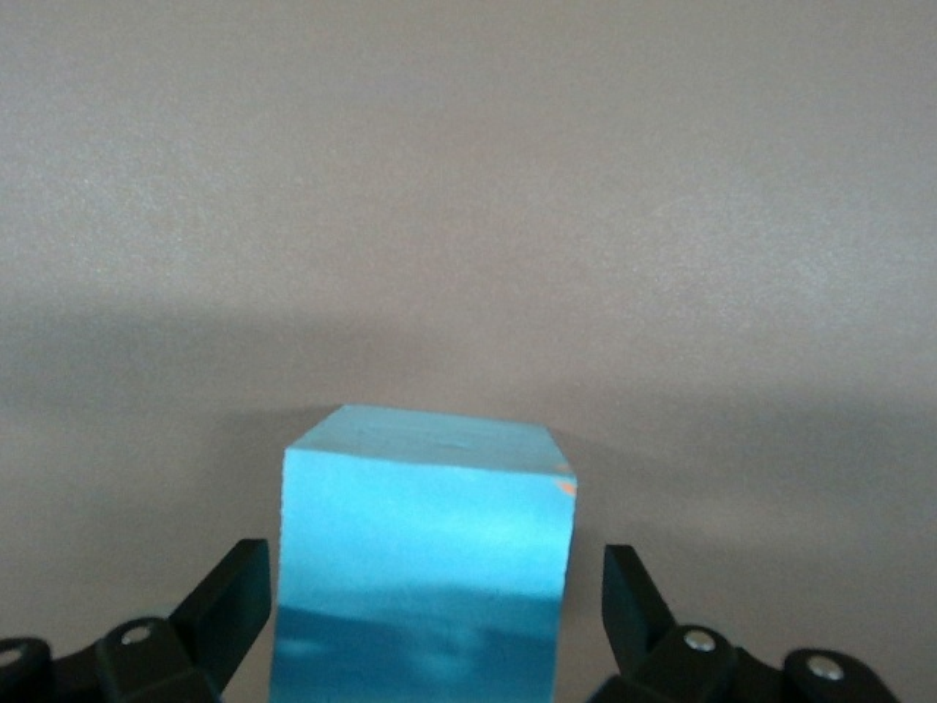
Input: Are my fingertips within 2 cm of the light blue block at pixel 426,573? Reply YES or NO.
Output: NO
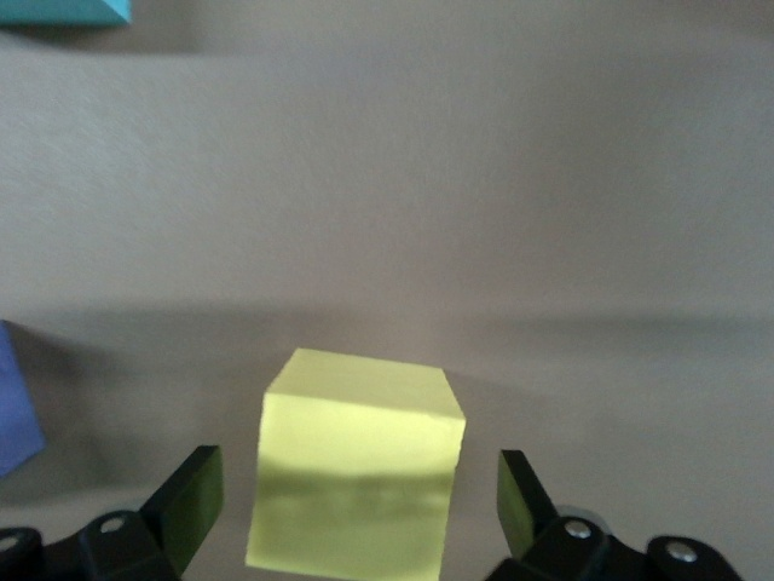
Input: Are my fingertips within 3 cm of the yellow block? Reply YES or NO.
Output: YES
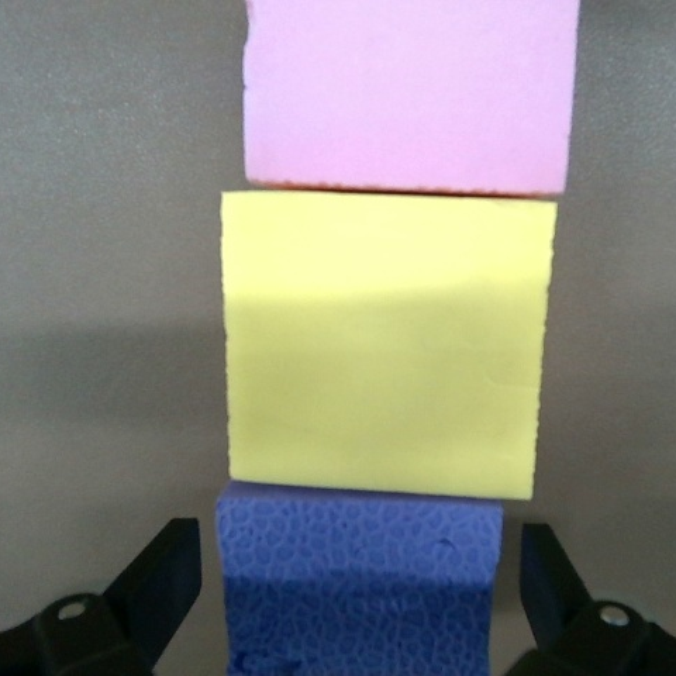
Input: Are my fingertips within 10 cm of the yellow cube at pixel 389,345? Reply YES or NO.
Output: YES
